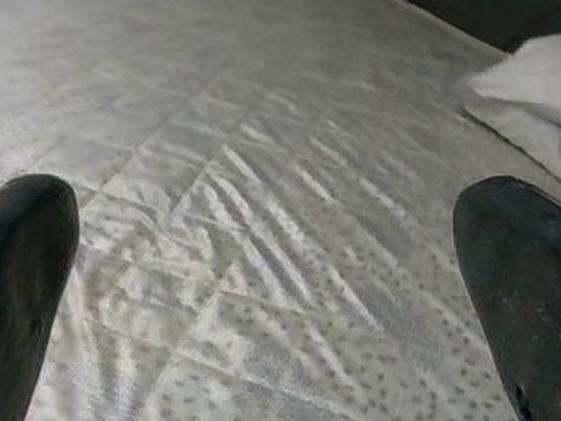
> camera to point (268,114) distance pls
0.890 m
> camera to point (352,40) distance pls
1.177 m
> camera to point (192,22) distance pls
1.138 m
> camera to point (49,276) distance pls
0.090 m
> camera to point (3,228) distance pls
0.074 m
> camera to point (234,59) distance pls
1.027 m
